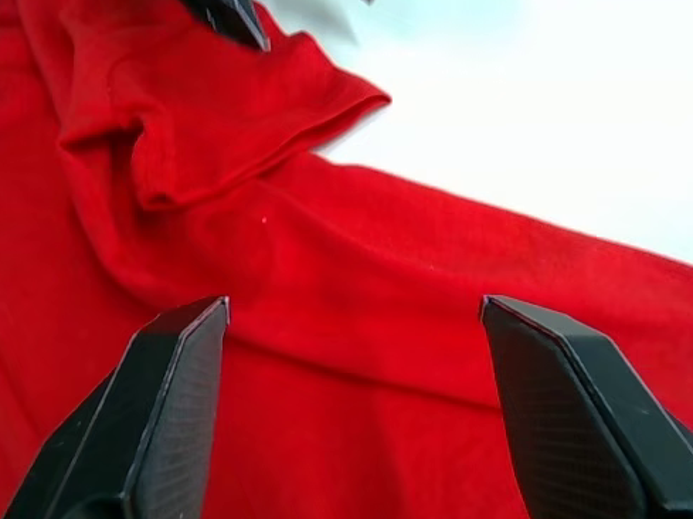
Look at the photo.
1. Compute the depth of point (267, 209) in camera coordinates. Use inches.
7in
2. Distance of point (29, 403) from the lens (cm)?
15cm
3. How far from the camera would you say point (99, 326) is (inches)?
7in
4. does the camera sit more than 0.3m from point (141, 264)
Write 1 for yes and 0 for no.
0
